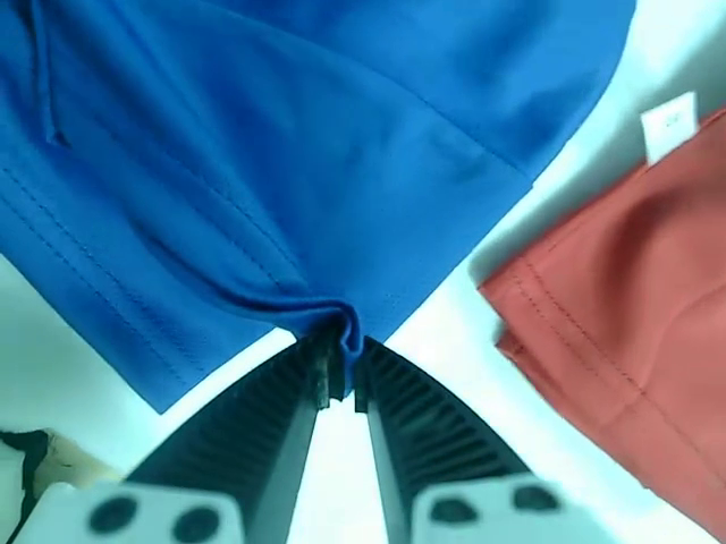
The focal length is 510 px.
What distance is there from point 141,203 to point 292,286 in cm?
4.7

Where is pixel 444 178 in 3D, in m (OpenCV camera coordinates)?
(0.021, -0.028, 0.151)

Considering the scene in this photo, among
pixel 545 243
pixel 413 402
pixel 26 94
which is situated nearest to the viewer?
pixel 413 402

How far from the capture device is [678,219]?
15.3cm

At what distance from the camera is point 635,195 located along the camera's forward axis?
15.7 cm

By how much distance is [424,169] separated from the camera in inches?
5.87

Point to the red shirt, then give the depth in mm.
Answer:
[635,341], 160 mm

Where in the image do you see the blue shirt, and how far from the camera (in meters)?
(285, 170), 0.145 meters

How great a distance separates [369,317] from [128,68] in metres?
0.093

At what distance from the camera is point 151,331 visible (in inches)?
5.82

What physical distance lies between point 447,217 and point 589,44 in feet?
0.203

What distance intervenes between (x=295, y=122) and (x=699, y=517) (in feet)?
0.654

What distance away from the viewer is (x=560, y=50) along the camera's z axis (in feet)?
0.473

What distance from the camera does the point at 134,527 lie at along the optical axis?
0.070m

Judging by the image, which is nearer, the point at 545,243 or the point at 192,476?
the point at 192,476

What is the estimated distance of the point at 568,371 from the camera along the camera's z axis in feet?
0.538

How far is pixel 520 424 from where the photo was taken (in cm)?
18.8

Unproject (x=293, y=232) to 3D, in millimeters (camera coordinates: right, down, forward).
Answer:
(-23, -12, 149)
